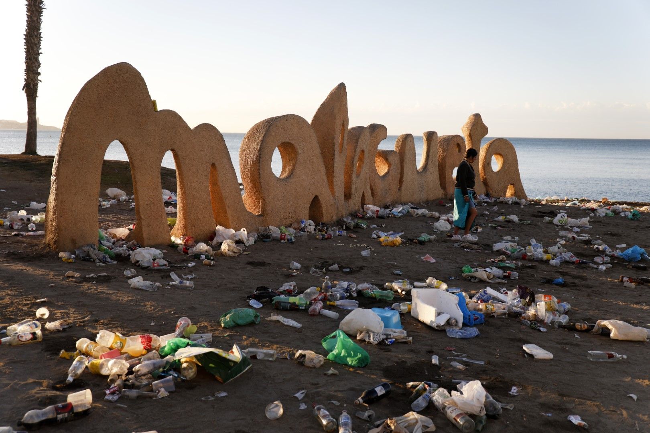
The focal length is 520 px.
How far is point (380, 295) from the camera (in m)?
5.91
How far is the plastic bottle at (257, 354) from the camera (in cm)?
410.9
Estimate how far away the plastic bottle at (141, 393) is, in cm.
338.9
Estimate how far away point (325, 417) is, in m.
3.18
